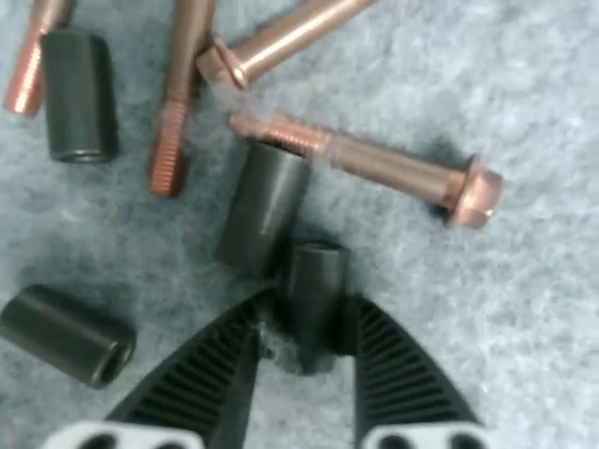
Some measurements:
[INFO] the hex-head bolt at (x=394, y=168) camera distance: 11.2 centimetres
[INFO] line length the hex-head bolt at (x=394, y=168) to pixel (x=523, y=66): 4.6 centimetres
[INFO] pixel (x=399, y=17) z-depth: 11.9 centimetres
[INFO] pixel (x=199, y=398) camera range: 8.5 centimetres
